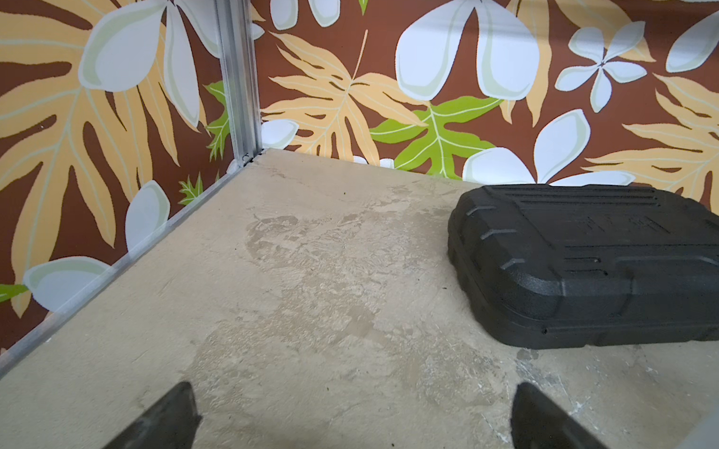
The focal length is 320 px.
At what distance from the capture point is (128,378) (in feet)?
0.678

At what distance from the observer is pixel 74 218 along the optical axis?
0.289 metres

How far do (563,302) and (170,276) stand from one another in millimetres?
312

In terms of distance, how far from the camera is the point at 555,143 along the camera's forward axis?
455mm

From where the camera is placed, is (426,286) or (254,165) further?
(254,165)

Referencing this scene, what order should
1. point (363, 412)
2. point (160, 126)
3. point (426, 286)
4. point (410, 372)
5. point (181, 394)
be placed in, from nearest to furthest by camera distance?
point (181, 394) < point (363, 412) < point (410, 372) < point (426, 286) < point (160, 126)

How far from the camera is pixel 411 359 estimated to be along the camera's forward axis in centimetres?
23.5

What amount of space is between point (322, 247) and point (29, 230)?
24.2cm

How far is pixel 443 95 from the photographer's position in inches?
17.90

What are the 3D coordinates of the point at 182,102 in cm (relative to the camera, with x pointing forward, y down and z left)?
(39.9, -14.4, 22.4)

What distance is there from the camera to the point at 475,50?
41.8 centimetres

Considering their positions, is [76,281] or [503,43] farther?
[503,43]

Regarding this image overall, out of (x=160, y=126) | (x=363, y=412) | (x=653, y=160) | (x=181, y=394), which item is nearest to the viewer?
(x=181, y=394)

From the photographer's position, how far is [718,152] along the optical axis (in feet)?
1.372

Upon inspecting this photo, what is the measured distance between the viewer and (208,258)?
300mm

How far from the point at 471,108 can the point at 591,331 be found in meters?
0.314

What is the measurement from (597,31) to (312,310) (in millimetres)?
443

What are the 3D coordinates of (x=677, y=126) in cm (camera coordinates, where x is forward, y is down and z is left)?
(41.3, -11.7, -40.6)

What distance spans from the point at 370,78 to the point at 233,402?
413mm

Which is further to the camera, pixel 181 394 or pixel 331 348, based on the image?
pixel 331 348

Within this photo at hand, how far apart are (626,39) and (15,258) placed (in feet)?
2.112

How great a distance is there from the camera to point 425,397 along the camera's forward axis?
8.39 inches

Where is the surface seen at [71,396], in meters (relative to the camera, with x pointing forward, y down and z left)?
(0.196, 0.100, 0.179)
